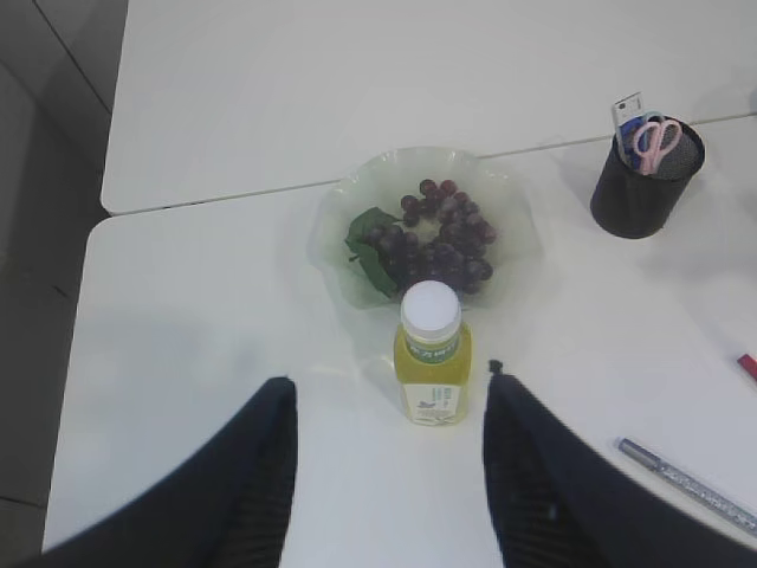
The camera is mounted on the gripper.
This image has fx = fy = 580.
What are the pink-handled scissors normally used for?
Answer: Cutting things like paper
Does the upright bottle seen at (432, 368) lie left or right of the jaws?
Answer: right
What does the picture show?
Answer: Seen from above, a white tabletop holds a bowl of dark grapes, a bottle with a white cap, a black holder with scissors and a pen, with two dark gripper fingers at the bottom edge.
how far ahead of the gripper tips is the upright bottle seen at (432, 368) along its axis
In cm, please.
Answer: 27.5
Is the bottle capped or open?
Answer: The bottle is capped.
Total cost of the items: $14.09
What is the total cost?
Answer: $14.09
